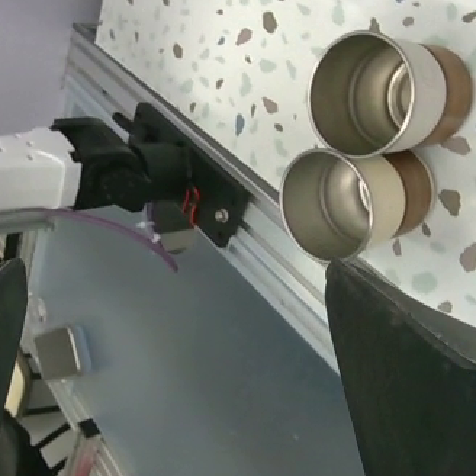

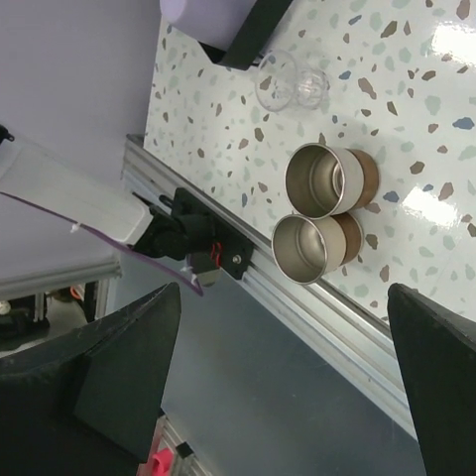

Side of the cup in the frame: right.
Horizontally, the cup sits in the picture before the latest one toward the right.
